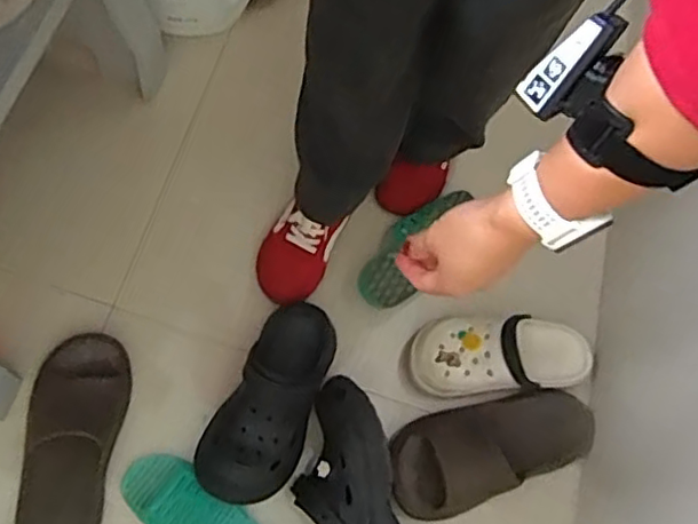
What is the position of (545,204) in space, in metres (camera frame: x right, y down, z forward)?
(0.121, -0.038, 0.445)

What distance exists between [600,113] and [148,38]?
788 millimetres

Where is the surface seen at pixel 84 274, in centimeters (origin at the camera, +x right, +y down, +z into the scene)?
(-37.4, 1.7, 91.6)

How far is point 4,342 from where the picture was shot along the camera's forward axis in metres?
0.843

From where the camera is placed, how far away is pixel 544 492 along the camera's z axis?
0.979 m

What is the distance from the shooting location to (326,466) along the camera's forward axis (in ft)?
2.733

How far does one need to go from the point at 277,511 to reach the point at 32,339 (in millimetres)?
405

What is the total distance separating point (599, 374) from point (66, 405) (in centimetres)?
70.4

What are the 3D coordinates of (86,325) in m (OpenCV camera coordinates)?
(-0.360, 0.087, 0.894)

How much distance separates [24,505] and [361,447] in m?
0.400

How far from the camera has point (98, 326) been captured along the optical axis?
0.899 m

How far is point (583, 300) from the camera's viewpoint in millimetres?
1044

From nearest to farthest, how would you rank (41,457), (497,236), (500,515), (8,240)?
(497,236)
(41,457)
(8,240)
(500,515)

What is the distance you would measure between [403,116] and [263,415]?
39.9cm

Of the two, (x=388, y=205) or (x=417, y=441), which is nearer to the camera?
(x=417, y=441)

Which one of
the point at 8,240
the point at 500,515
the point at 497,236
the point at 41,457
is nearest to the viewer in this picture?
the point at 497,236

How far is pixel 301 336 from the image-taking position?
2.866ft

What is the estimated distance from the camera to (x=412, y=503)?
86.7cm

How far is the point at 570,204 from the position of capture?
1.449ft

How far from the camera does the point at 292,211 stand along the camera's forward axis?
3.095ft

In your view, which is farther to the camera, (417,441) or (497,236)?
(417,441)

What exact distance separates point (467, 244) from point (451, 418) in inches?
19.11

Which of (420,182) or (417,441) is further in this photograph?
(420,182)
